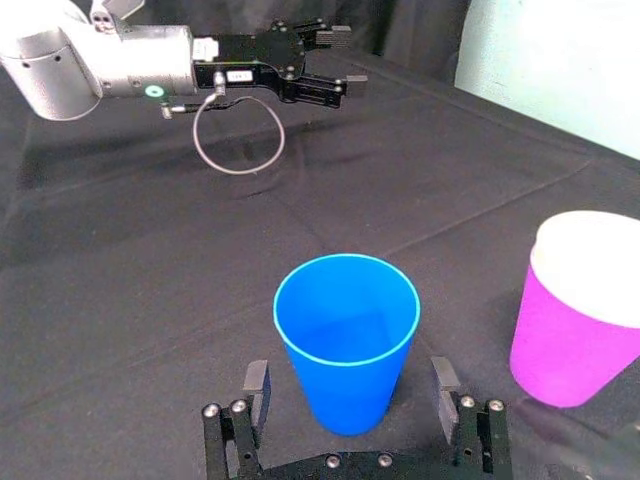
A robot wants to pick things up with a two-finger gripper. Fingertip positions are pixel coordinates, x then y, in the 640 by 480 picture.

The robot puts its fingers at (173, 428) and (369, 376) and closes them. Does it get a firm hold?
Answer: No

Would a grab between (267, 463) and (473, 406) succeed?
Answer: No

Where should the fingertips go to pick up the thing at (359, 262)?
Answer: [[259, 342], [435, 341]]

